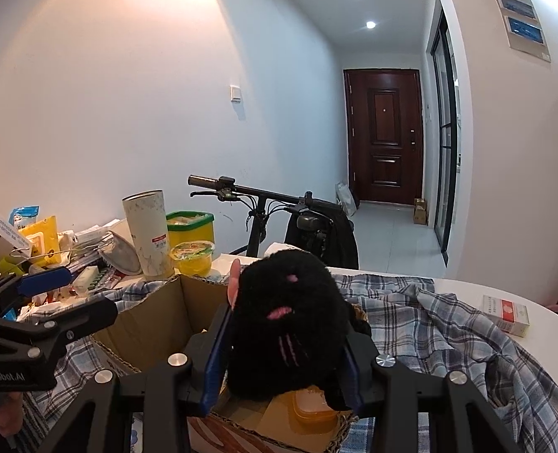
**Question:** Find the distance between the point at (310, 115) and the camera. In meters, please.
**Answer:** About 2.32 m.

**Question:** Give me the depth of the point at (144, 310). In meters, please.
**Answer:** About 0.23 m.

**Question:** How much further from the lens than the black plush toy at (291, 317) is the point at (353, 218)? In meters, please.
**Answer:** About 3.23 m.

